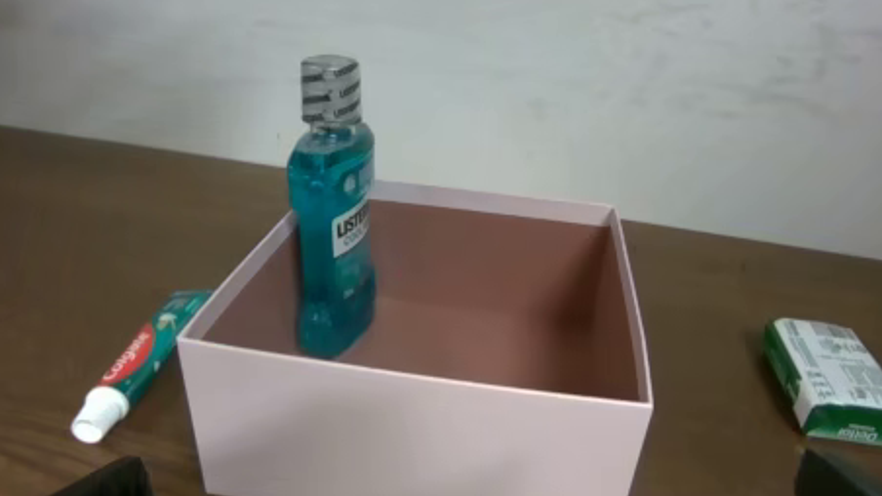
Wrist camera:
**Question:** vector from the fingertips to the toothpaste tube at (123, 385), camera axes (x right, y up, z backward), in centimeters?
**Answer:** (-17.9, -3.3, -24.3)

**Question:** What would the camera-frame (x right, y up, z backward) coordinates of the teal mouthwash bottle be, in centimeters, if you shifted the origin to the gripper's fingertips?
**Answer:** (-6.6, 8.8, -23.8)

